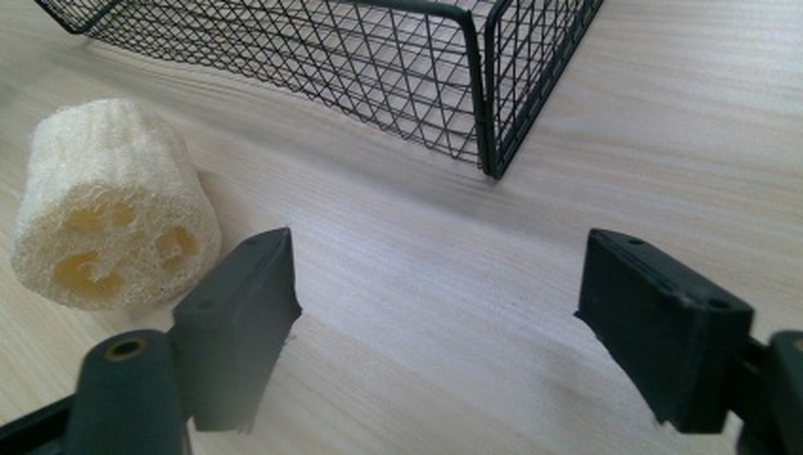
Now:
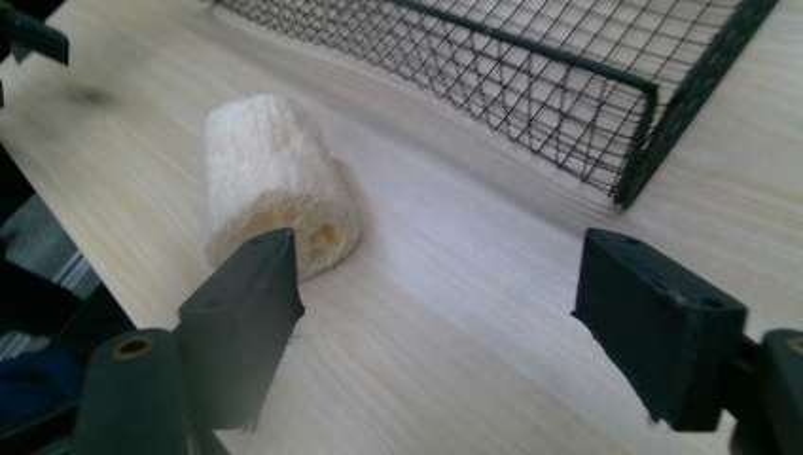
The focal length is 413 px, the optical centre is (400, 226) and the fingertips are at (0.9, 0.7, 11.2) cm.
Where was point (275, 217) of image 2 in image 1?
[98, 216]
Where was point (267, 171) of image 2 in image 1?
[88, 164]
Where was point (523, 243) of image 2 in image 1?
[400, 228]
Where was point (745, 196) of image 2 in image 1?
[605, 153]
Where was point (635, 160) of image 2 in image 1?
[481, 110]
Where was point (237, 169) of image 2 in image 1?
[56, 169]
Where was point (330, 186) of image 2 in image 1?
[175, 183]
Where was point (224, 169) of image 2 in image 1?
[44, 173]
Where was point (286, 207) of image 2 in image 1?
[113, 203]
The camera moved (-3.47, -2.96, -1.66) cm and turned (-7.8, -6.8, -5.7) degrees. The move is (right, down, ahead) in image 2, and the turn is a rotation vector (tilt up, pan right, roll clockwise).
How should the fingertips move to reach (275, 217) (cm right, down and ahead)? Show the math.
In image 1: (98, 216)
Lens distortion: small
Without the rotation = (98, 216) rotated by (7.8, 6.8, 5.7) degrees = (168, 136)
Parallax in x = 168 − 275 = -107 px
Pixels from centre = 168 − 400 = -232 px
Depth = (focal length × move right − pixels from centre × move ahead) ÷ parallax = (413 × (-3.47) − (-232) × (-1.66)) ÷ (-107) = (-1433.11 − 385.12) ÷ (-107) = -1818.23 ÷ (-107) = 17.0 cm
Right of the camera = (x − centre x) × depth ÷ focal length = (275 − 400) × 17.0 ÷ 413 = -5.1 cm
Down from the camera = (y − centre y) × depth ÷ focal length = (217 − 226) × 17.0 ÷ 413 = -0.4 cm
From the fingertips = (right, down, depth) − fingertips = (-5.1, -0.4, 17.0) − (0.9, 0.7, 11.2) = (-6.0, -1.1, 5.8) cm
If I closed now, would that point be between the fingertips? no
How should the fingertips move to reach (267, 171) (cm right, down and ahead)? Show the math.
In image 1: (88, 164)
Lens distortion: small
Without the rotation = (88, 164) rotated by (7.8, 6.8, 5.7) degrees = (160, 85)
Parallax in x = 160 − 267 = -107 px
Pixels from centre = 160 − 400 = -240 px
Depth = (focal length × move right − pixels from centre × move ahead) ÷ parallax = (413 × (-3.47) − (-240) × (-1.66)) ÷ (-107) = (-1433.11 − 398.4) ÷ (-107) = -1831.51 ÷ (-107) = 17.1 cm
Right of the camera = (x − centre x) × depth ÷ focal length = (267 − 400) × 17.1 ÷ 413 = -5.5 cm
Down from the camera = (y − centre y) × depth ÷ focal length = (171 − 226) × 17.1 ÷ 413 = -2.3 cm
From the fingertips = (right, down, depth) − fingertips = (-5.5, -2.3, 17.1) − (0.9, 0.7, 11.2) = (-6.4, -3.0, 5.9) cm
If I closed now, would that point be between the fingertips? no
